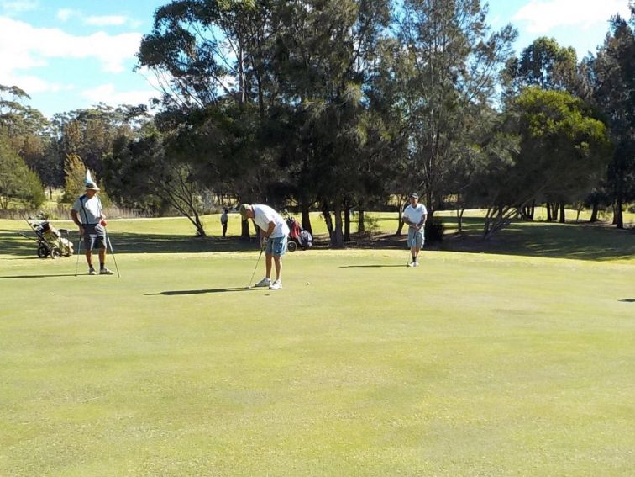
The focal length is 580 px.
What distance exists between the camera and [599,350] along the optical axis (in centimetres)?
700

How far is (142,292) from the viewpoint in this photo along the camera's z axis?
11.0 metres

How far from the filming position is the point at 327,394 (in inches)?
208

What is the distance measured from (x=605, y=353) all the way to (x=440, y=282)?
604 centimetres

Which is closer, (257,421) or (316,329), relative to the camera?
(257,421)

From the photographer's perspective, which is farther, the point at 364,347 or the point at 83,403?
the point at 364,347

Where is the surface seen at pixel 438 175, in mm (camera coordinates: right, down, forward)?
(7822, -4088, 37781)

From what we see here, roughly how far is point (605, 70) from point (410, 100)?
2808cm

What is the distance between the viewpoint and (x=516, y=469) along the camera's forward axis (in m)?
3.89

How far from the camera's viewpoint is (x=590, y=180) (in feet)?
128

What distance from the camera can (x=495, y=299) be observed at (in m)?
10.7

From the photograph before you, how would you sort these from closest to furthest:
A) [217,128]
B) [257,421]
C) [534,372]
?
[257,421] → [534,372] → [217,128]

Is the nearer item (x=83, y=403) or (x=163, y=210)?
(x=83, y=403)

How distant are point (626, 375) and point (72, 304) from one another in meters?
8.02

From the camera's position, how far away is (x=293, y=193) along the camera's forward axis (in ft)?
118

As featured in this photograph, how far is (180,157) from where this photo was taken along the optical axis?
35188 millimetres

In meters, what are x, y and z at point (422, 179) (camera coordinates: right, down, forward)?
(6.85, -3.85, 38.12)

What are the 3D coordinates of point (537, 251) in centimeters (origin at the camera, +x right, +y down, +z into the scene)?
(1415, 86, 3738)

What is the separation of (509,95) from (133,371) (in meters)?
37.2

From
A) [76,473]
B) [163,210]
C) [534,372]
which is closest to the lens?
[76,473]

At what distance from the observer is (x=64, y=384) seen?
550cm

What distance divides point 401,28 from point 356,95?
24.1 ft

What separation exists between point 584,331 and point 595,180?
35.3m
